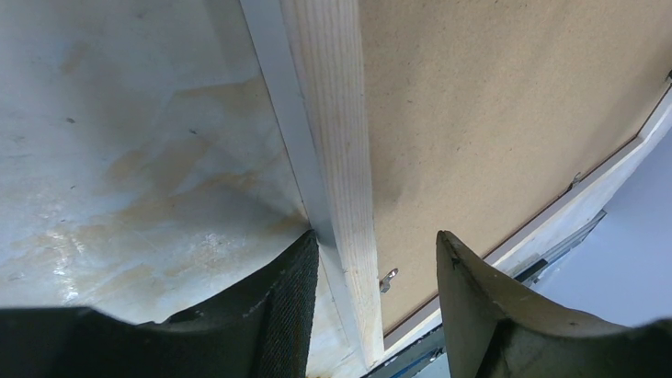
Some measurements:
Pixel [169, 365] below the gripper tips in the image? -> Yes.
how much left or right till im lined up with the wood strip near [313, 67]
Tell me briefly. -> Probably 15 mm to the left.
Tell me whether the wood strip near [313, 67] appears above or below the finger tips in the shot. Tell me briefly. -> In the shot, the wood strip near [313, 67] is above the finger tips.
